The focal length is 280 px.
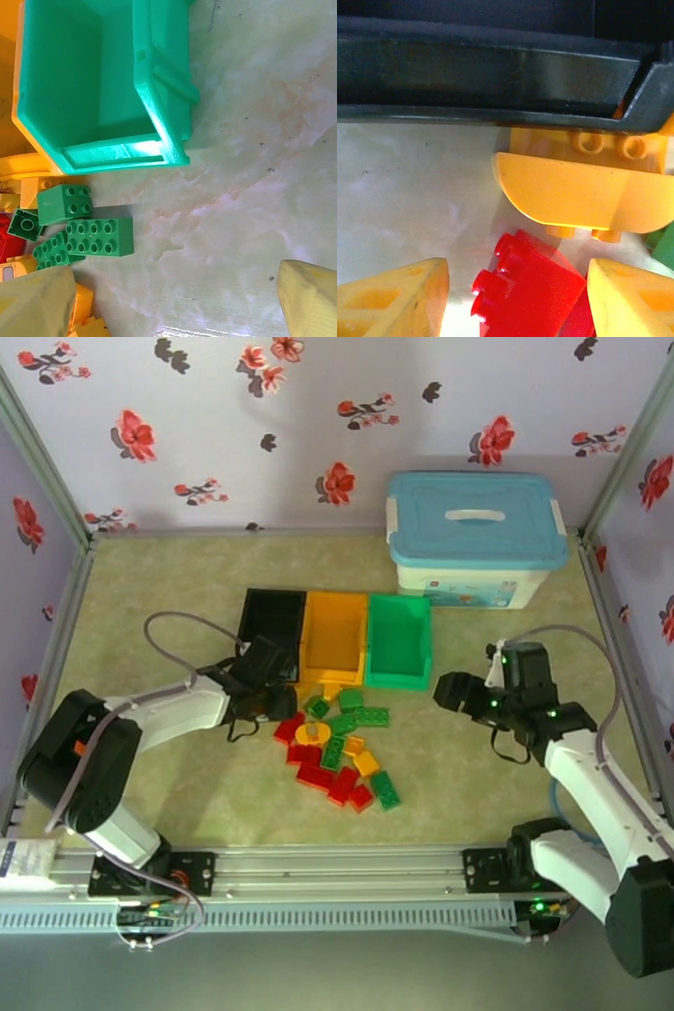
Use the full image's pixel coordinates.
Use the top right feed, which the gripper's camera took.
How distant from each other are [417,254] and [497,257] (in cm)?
3.1

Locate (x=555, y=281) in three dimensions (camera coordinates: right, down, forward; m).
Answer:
(0.015, 0.034, 0.082)

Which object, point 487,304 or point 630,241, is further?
point 630,241

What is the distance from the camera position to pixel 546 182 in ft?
0.26

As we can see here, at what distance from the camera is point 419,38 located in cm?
6.3

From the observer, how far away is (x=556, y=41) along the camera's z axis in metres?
0.07

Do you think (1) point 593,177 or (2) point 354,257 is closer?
(1) point 593,177

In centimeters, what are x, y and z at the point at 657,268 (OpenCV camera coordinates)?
(6.7, 4.4, 11.9)

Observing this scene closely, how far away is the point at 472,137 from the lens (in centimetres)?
10.9

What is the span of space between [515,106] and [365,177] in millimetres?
66

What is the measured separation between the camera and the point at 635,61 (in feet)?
0.22

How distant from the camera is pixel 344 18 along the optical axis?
6.2 centimetres

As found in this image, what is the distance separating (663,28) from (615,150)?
0.04 m

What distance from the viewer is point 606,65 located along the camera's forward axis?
0.07 metres

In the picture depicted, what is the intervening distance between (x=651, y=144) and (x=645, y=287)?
4.8 centimetres

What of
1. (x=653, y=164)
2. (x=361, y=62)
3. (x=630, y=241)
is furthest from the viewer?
(x=630, y=241)

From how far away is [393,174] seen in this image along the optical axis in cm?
10.6
